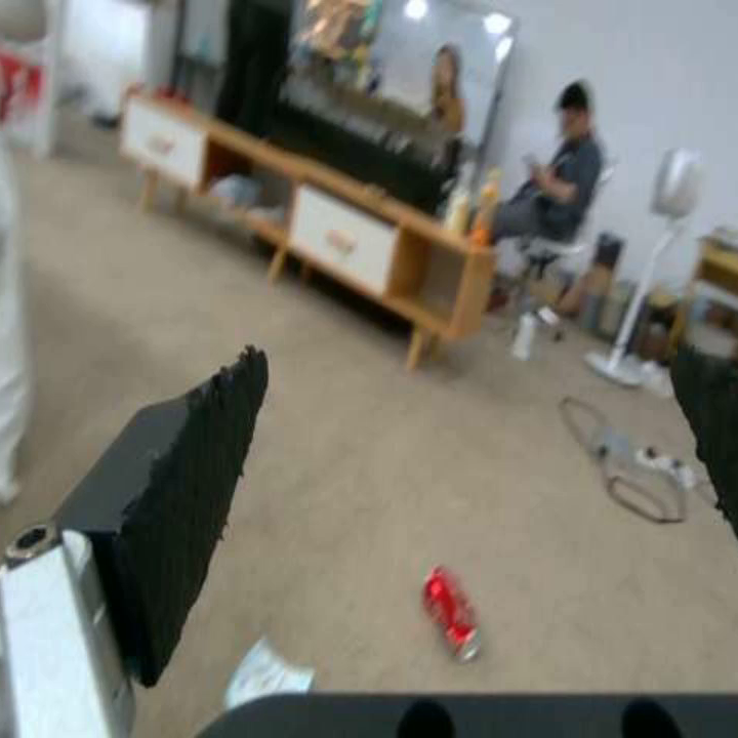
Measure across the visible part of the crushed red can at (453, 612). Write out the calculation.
True size ≈ 6.2 cm
Edge pixels: (436, 623), (469, 603)
Size in pixels = √((469 - 436)² + (623 - 603)²) = 39 px
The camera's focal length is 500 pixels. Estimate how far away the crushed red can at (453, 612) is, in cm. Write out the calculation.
Depth = focal length × true size / size in pixels = 500 × 6.2 / 39 = 79.5 cm
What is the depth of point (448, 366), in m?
2.030
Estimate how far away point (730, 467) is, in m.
0.093
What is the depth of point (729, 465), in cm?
9.3
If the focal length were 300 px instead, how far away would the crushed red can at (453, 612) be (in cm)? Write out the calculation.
Depth = focal length × true size / size in pixels = 300 × 6.2 / 39 = 47.7 cm
